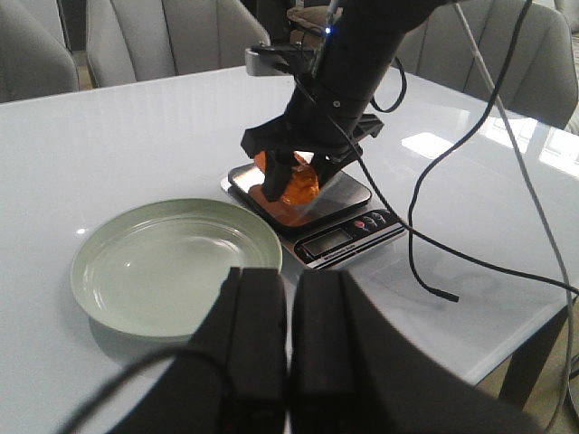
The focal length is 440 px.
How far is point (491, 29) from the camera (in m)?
1.083
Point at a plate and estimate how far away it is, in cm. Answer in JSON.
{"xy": [149, 271], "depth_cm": 44.2}
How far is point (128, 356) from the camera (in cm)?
37.0
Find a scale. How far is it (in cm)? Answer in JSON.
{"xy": [324, 232], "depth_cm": 48.4}
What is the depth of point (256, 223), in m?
0.486
